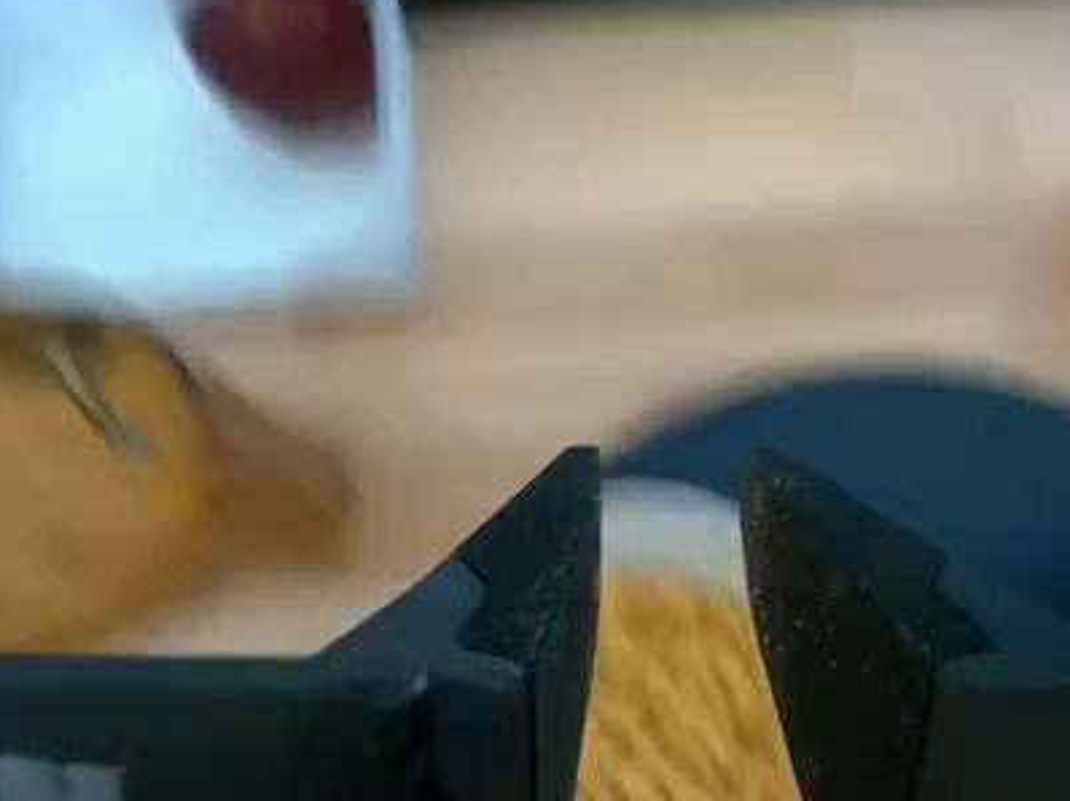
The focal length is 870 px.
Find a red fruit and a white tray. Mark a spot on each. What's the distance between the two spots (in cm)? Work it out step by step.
Red fruit: at (289, 33), depth ≈ 30.7 cm
White tray: at (68, 154), depth ≈ 38.3 cm
Offset in the image plane ≈ 12.7 cm
Depth offset = 38.3 - 30.7 = 7.6 cm
Distance = √(offset in the image plane² + depth offset²) = √(12.7² + 7.6²) = 14.8 cm
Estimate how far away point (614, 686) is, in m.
0.300
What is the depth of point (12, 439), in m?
0.334
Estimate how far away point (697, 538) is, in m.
0.286
